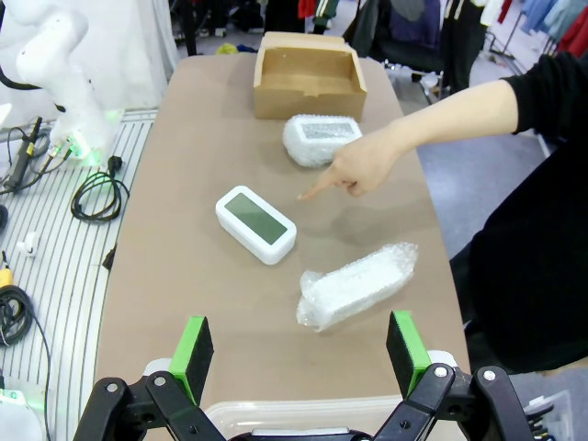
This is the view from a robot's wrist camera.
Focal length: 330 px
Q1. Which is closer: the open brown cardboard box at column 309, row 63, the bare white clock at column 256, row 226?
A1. bare white clock

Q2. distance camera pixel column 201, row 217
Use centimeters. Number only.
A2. 58

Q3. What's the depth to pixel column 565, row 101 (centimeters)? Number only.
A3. 36

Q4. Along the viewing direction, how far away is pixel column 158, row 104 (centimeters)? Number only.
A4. 195

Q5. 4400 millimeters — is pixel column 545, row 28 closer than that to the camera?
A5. yes

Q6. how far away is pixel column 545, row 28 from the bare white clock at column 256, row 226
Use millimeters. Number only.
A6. 3376

